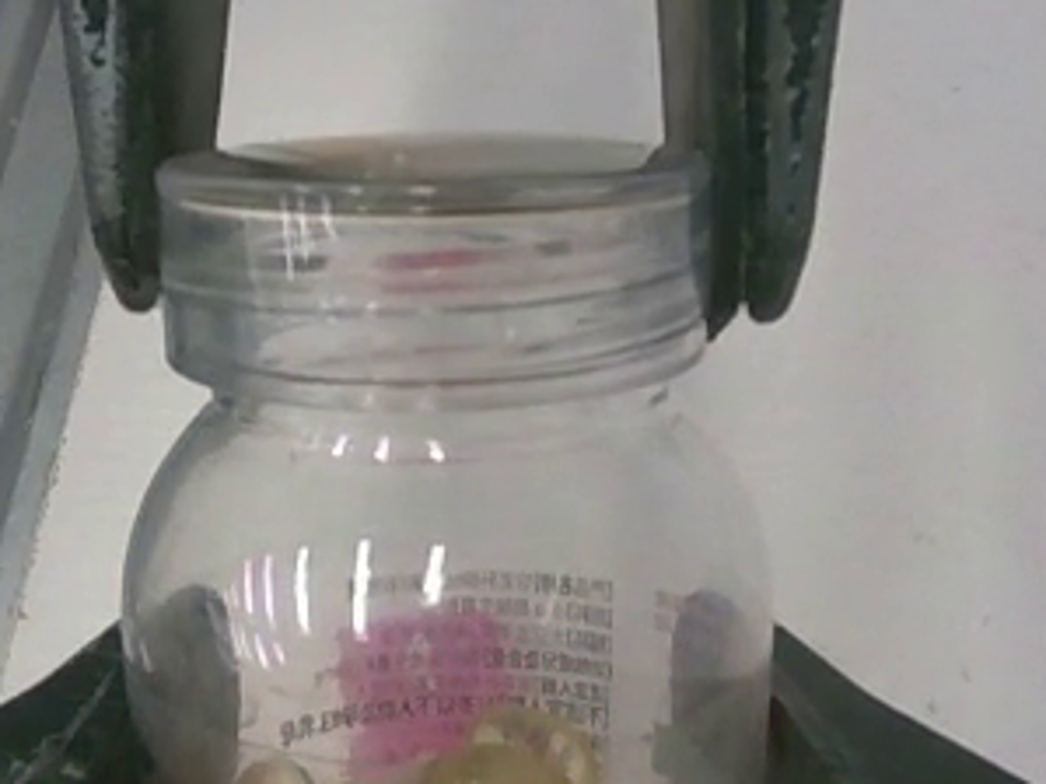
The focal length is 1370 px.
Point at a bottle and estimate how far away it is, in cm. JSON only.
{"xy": [446, 575], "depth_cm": 9.1}
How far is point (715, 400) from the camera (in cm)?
36.0
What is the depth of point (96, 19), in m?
0.098
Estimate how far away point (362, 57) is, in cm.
41.1
